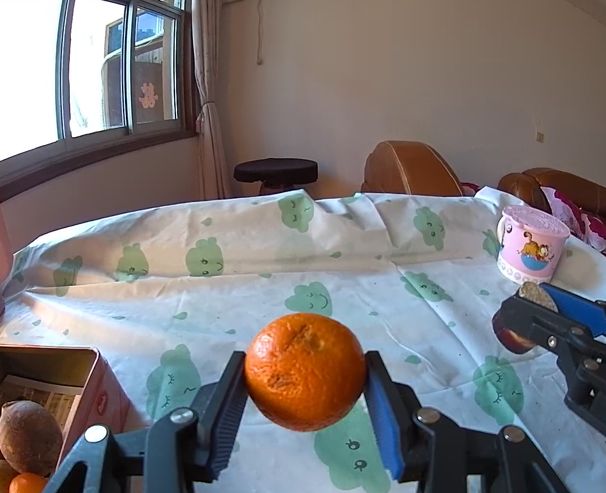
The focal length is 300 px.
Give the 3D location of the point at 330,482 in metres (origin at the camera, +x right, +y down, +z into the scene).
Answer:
(0.015, 0.124, 0.121)

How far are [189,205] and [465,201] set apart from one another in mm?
405

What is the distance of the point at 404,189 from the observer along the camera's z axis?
119.6 centimetres

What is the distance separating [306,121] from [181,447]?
2468 mm

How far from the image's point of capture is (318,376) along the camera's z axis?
8.9 centimetres

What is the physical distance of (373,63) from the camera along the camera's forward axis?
6.596 ft

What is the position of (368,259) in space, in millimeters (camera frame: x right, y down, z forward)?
(77, 15, 345)

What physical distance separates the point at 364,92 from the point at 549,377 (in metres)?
2.387

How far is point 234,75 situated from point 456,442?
8.789 ft

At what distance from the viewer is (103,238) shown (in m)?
0.316

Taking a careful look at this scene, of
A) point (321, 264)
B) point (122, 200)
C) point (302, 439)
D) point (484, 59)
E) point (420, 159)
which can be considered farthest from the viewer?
point (484, 59)

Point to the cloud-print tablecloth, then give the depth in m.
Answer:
[226, 300], 0.278 m

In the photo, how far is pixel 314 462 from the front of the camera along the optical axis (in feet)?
0.435

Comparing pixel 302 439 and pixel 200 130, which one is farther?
pixel 200 130

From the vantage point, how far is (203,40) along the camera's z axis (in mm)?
1724

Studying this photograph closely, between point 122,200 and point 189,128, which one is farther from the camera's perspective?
point 189,128

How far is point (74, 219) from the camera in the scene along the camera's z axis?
3.482 feet

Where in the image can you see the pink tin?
[84,378]

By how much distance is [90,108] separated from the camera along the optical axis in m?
1.160
